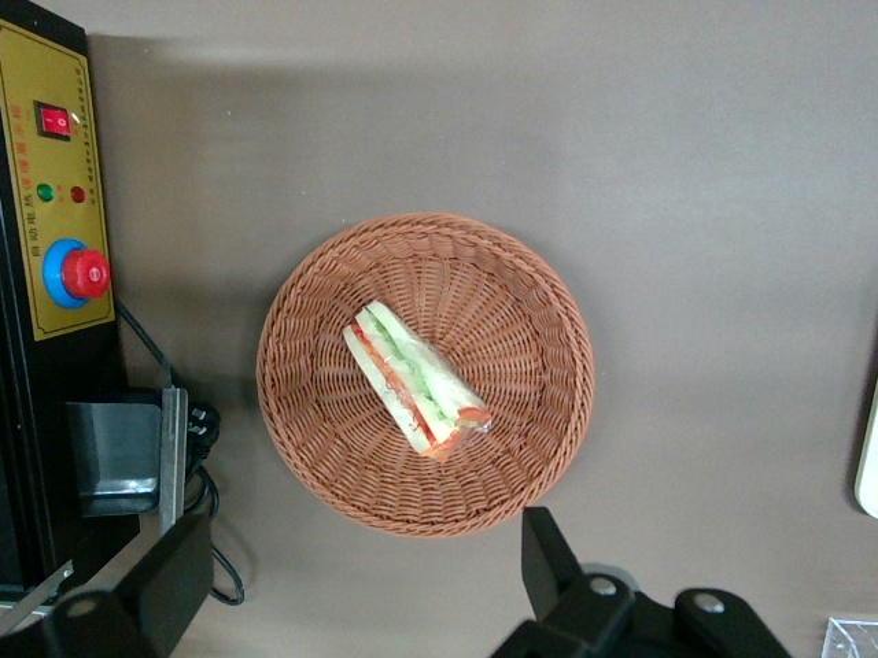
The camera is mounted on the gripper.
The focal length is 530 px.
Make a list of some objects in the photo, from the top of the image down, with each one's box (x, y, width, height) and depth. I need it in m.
1. round wicker basket: [257, 214, 337, 322], 0.490 m
2. wrapped sandwich: [343, 302, 148, 160], 0.399 m

